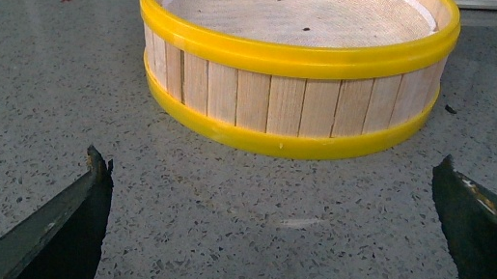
- how far the steamer basket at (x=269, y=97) from gripper fingers
- Approximately 4.0 inches
